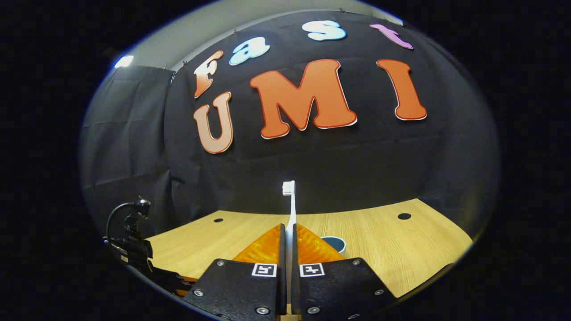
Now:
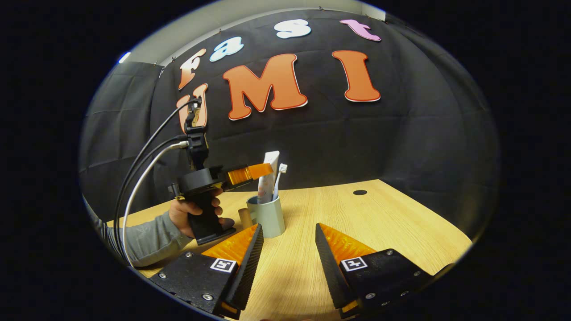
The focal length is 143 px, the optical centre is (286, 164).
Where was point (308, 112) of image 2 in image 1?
[355, 131]
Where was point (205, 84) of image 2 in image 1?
[227, 93]
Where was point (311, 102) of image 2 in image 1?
[359, 120]
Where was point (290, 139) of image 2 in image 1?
[336, 162]
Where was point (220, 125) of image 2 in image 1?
[249, 143]
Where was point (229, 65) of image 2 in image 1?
[257, 70]
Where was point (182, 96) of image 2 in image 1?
[200, 107]
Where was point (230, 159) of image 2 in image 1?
[263, 182]
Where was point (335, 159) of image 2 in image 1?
[381, 183]
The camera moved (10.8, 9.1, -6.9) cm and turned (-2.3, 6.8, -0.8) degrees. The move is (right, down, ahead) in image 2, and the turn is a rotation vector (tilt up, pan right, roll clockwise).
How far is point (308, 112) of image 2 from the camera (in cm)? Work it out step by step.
Same point in image 1: (355, 131)
Lens distortion: too large to triangulate
Depth by eye ≈ 53.6 cm
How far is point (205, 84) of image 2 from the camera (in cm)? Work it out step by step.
Same point in image 1: (227, 93)
Lens distortion: too large to triangulate
Depth by eye ≈ 56.5 cm
